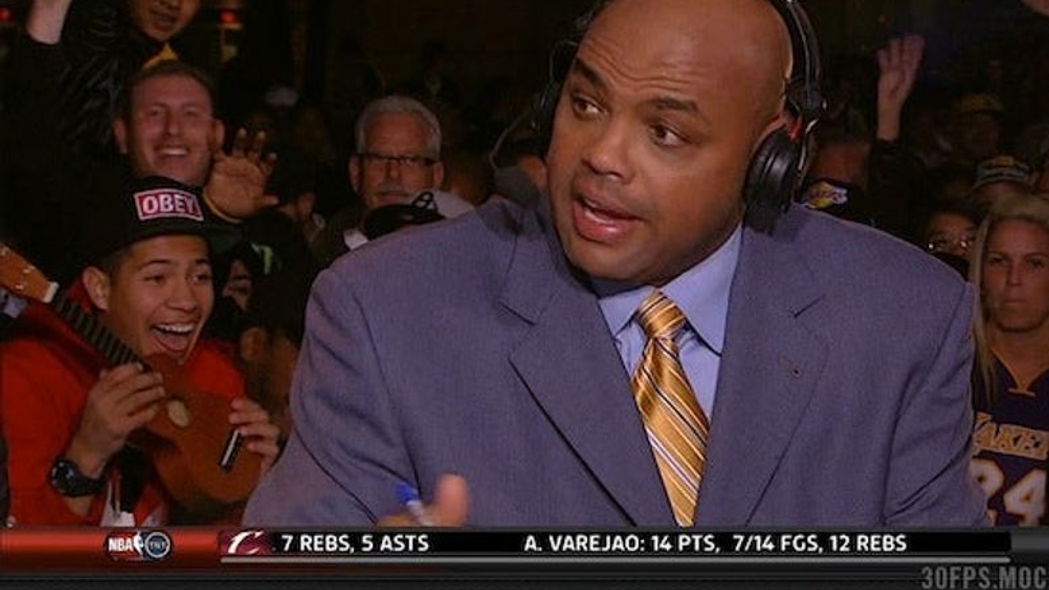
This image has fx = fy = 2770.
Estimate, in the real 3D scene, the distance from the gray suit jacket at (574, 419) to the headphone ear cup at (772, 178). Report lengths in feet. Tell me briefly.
Around 0.9 feet.
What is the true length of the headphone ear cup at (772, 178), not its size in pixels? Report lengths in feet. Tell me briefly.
0.3 feet end to end.
